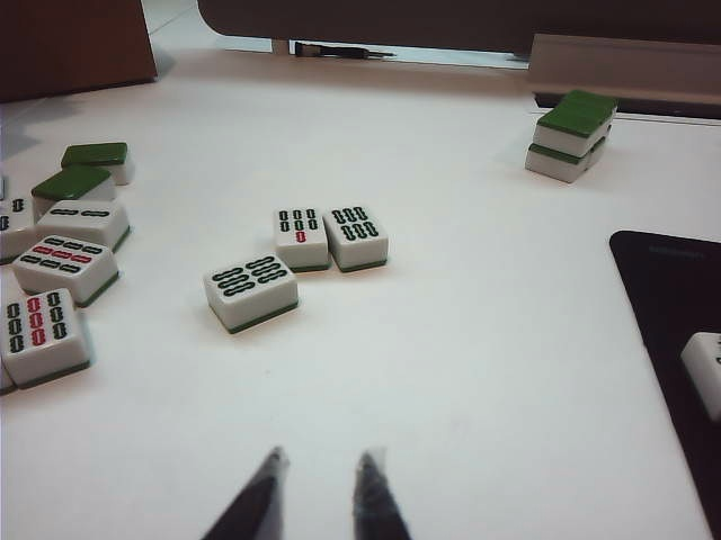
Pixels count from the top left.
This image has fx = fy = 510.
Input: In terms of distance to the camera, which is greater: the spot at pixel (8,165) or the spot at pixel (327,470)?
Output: the spot at pixel (8,165)
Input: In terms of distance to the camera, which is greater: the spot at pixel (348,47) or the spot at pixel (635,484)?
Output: the spot at pixel (348,47)
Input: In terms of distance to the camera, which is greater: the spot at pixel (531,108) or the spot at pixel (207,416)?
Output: the spot at pixel (531,108)
